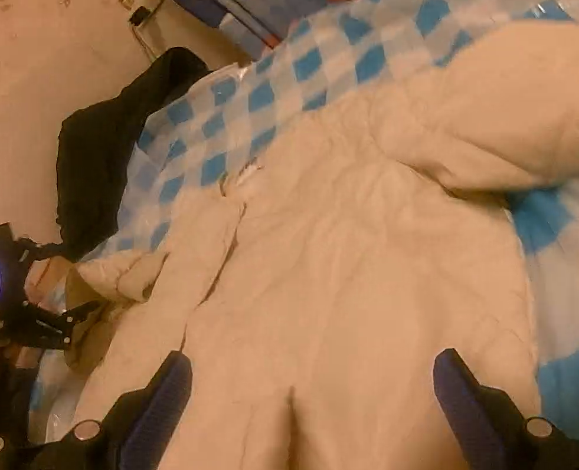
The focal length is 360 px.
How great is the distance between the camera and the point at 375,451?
12.3cm

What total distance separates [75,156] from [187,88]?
34.7cm

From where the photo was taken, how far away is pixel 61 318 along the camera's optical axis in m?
0.389

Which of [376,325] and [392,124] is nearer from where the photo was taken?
[376,325]

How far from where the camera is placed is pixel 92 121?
865mm

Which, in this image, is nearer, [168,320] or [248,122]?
[168,320]

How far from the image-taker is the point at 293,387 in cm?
18.2

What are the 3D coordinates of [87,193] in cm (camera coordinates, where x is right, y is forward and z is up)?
(-51.1, 81.5, 11.1)

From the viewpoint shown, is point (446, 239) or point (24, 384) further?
point (24, 384)

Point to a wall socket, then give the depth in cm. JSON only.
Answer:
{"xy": [137, 0], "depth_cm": 93.4}

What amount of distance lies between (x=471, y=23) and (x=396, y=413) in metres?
0.354

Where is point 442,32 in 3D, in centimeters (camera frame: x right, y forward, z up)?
(16.0, 32.5, 22.4)

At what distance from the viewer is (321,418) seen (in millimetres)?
154

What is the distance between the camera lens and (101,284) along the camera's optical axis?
461 millimetres

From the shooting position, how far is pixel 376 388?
0.149 m

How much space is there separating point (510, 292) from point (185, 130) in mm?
727

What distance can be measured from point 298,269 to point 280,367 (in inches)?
2.91

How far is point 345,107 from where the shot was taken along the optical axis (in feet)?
1.269
